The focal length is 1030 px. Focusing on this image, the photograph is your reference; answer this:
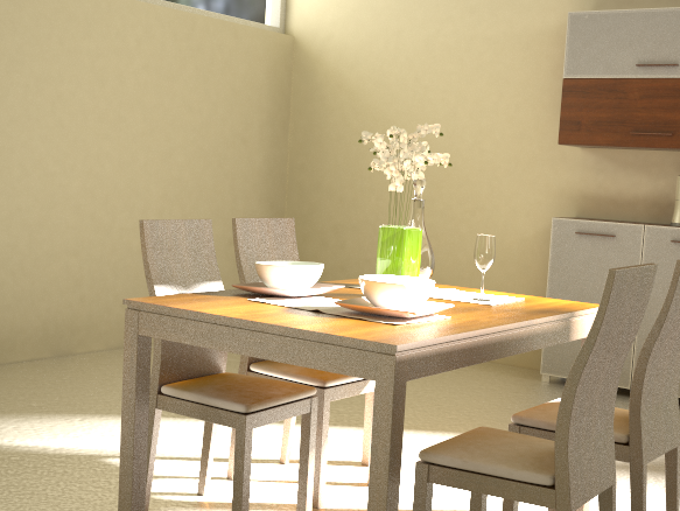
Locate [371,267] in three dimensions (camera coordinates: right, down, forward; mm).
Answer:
(228, 89, 7469)

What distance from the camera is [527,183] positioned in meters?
6.72

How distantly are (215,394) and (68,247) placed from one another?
10.6 ft

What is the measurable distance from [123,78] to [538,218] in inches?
109

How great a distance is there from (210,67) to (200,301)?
4184 millimetres

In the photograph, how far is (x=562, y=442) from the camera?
2600mm

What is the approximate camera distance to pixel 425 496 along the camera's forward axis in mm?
2800

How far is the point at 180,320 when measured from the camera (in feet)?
9.99

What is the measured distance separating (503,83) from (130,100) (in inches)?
94.9

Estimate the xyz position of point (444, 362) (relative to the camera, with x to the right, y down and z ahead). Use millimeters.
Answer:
(287, 291, 2810)

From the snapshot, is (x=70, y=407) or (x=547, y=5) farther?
(x=547, y=5)

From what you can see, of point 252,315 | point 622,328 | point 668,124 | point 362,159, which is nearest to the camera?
point 622,328

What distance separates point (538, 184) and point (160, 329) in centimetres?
407

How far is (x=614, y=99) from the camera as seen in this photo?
19.7 feet

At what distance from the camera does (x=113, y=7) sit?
640 centimetres

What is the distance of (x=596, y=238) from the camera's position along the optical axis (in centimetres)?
609

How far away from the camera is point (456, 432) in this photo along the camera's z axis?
4.96m

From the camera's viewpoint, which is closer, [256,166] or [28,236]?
[28,236]

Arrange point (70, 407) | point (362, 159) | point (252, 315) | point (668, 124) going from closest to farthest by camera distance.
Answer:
1. point (252, 315)
2. point (70, 407)
3. point (668, 124)
4. point (362, 159)

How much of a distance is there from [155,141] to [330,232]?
1.55m

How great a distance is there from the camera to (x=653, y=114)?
587 cm

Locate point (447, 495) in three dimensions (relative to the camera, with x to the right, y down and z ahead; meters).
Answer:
(0.41, 0.92, 3.96)

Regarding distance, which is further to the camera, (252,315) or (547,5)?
(547,5)
